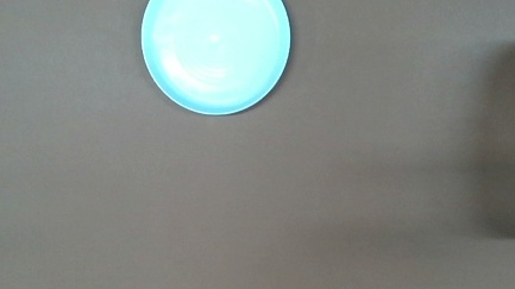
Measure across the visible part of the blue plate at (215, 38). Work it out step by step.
Real size: about 18.6 cm
Edge pixels: (140, 36), (290, 36)
Size in pixels = 290 - 140 = 150 px
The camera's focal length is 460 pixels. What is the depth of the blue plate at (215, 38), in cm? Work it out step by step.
Depth = focal length * real size / size in pixels = 460 * 18.6 / 150 = 57.0 cm
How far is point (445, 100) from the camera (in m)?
0.590
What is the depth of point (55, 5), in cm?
58.4
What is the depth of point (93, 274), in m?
0.650
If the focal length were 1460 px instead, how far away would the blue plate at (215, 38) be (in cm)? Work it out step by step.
Depth = focal length * real size / size in pixels = 1460 * 18.6 / 150 = 181.0 cm
